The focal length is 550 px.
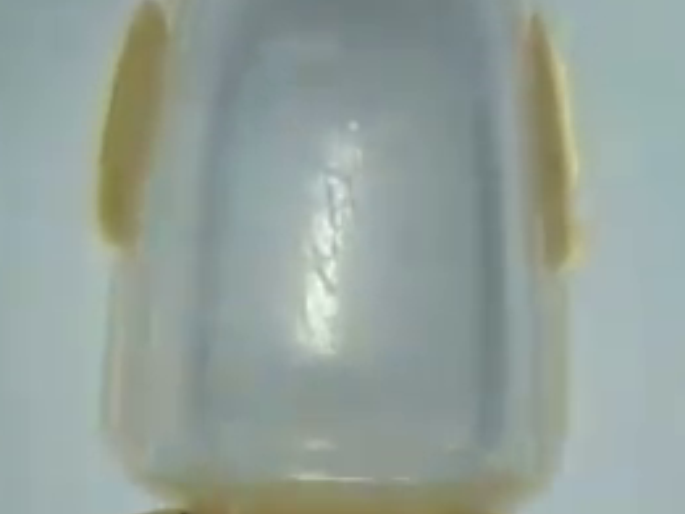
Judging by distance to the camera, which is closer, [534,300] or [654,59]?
[534,300]

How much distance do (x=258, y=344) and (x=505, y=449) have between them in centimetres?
9.3

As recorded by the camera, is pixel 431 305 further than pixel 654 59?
No

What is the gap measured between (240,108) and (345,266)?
2.87 inches

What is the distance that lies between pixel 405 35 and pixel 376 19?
0.045ft

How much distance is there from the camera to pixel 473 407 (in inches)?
7.13

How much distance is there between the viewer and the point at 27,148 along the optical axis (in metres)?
0.21

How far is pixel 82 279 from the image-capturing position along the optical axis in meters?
0.19

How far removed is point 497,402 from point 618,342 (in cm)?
5.5

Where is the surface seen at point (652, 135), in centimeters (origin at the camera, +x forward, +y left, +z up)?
(21.2, -13.5, 5.4)

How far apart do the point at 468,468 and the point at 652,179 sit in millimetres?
139

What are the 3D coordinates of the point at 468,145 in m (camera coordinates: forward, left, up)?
(0.200, -0.047, 0.041)

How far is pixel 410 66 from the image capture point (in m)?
0.21

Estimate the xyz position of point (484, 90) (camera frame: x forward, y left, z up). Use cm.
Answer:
(20.6, -5.5, 6.5)

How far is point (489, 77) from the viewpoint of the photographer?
208 millimetres

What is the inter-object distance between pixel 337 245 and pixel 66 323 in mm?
105

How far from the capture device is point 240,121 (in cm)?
20.3

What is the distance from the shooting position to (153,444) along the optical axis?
178 millimetres

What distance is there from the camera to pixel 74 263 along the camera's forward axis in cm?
19.5

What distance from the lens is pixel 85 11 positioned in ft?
0.74
